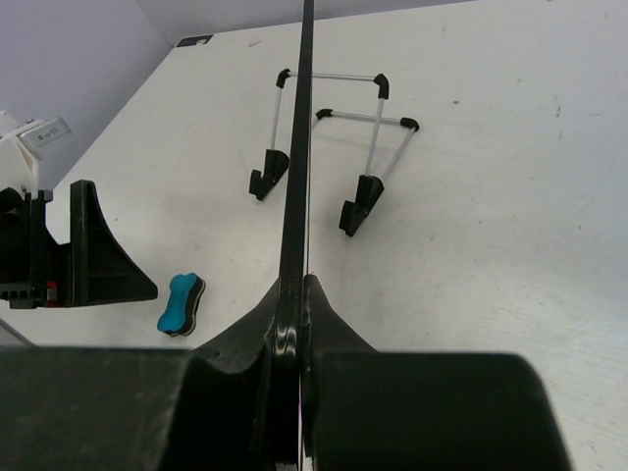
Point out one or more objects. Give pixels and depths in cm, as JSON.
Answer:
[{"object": "board", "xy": [297, 177], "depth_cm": 11.4}]

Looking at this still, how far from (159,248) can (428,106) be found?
0.41 m

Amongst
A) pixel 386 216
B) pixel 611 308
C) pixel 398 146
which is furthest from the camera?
pixel 398 146

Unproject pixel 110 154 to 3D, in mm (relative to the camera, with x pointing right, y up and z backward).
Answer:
(-398, 169, -745)

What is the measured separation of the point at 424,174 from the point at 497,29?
257 millimetres

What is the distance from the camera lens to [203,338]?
424 millimetres

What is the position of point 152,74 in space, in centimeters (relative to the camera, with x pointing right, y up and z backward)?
(-37.1, 38.3, -87.4)

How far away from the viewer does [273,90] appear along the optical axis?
64.0cm

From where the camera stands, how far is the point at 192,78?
0.78 m

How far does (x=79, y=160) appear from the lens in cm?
78.0

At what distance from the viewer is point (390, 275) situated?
38.0cm

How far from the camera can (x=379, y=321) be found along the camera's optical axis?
1.175ft

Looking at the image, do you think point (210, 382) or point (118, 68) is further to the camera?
point (118, 68)

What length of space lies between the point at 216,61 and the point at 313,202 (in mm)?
490

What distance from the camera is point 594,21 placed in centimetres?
45.5

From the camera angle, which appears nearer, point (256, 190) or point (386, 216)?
point (386, 216)

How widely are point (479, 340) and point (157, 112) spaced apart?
0.72 metres

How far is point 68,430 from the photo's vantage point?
3.1cm
